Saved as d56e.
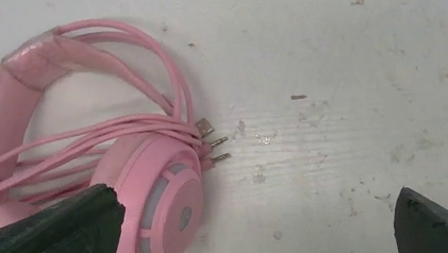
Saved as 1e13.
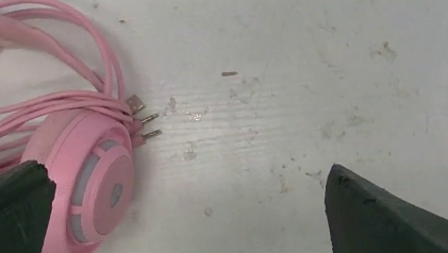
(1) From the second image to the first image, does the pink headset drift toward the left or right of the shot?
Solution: right
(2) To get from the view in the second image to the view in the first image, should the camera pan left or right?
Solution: left
